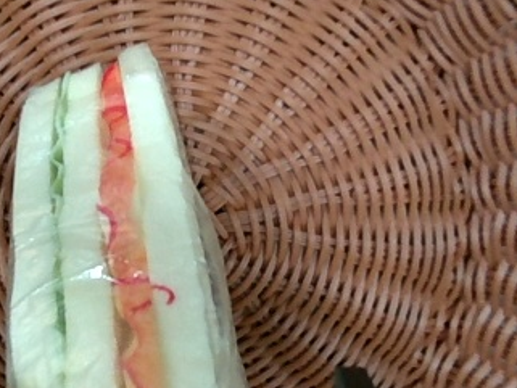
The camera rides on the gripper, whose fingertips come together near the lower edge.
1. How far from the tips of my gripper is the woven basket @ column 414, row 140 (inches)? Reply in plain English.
The woven basket @ column 414, row 140 lies roughly 4.9 in from the fingertips.
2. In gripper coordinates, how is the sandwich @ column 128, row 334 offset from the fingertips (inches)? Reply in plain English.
Expressed in the hand's own frame, the displacement to the sandwich @ column 128, row 334 is 0.3 in left, 0.7 in up and 0.5 in back.
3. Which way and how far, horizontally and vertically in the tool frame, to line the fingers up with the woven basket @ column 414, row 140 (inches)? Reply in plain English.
To line the gripper up with the woven basket @ column 414, row 140 in its own frame, it should move 3.4 in right and 2.2 in up.
